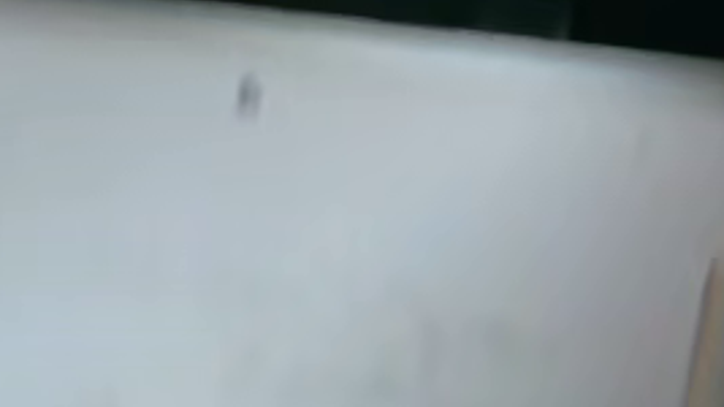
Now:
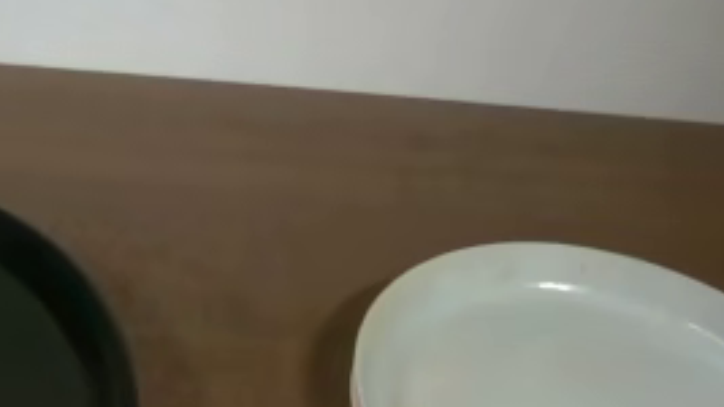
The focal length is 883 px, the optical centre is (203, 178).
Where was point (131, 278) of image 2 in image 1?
out of view
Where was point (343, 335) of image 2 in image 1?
out of view
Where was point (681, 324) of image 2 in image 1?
out of view
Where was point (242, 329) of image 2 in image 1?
out of view
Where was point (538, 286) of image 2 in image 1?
out of view
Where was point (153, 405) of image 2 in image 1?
out of view
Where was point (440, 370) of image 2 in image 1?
out of view
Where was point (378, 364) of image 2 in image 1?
out of view
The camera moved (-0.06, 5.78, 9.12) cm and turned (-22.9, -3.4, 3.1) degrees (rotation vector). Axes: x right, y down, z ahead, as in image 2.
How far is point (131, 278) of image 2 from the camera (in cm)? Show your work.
Same point in image 1: out of view, so can't triangulate
Depth ≈ 41.6 cm
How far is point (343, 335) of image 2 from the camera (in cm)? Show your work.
Same point in image 1: out of view, so can't triangulate
Depth ≈ 38.7 cm
